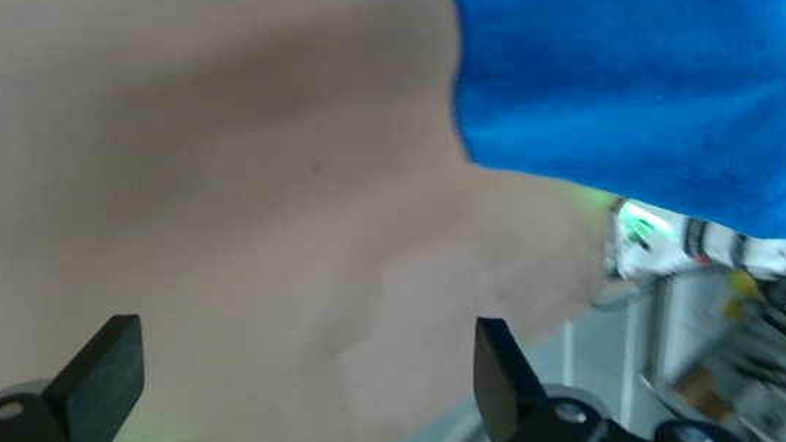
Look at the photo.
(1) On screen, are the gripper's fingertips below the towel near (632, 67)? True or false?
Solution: True
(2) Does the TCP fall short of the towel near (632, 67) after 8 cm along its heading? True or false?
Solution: True
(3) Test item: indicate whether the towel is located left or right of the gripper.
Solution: Right
